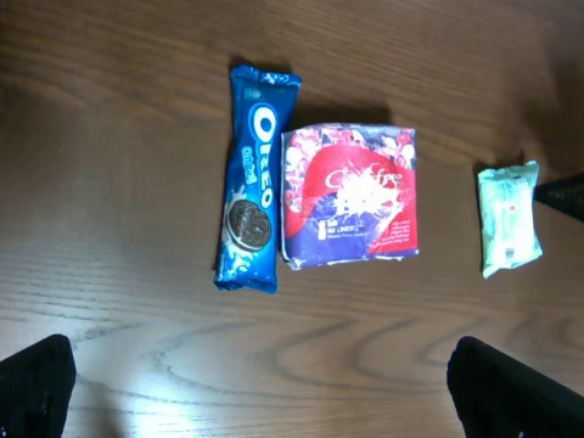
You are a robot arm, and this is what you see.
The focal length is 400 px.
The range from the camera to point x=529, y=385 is 7.4cm.
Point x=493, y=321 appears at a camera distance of 51.7cm.
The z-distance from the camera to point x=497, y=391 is 8.2cm.
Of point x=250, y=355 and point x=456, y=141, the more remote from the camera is point x=456, y=141.
